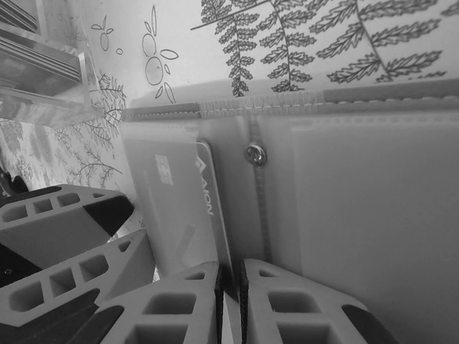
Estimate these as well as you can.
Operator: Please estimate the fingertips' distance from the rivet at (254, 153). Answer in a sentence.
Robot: The gap is 42 mm.
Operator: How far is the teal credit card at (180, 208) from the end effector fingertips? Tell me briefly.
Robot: Around 29 mm, I'd say.
